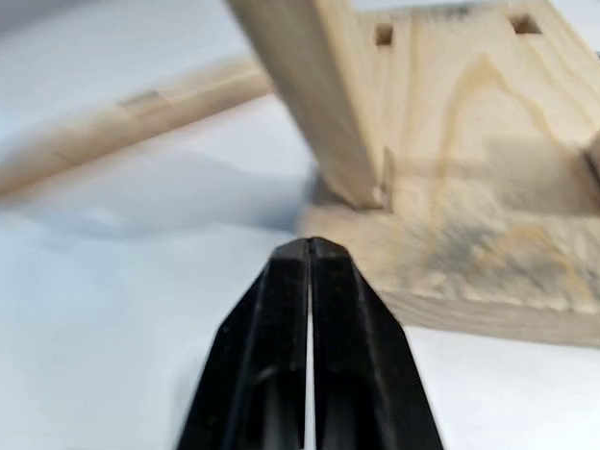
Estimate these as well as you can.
Which is closest to the camera between pixel (412, 94) and the seat board near (470, 185)?
The seat board near (470, 185).
How far into the scene is pixel (462, 297), counting from the camera? Roughly is fine.
9 cm.
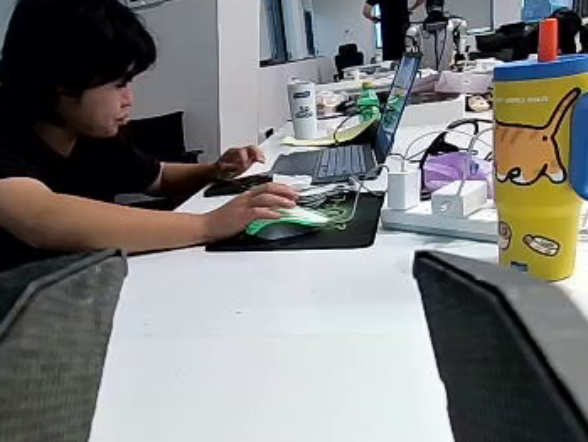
Which is closest to the camera between the yellow cup near (548, 167) and pixel (171, 275)?
The yellow cup near (548, 167).
How far into the scene is pixel (273, 368), counting from the camera? Roughly is fine.
42 cm.
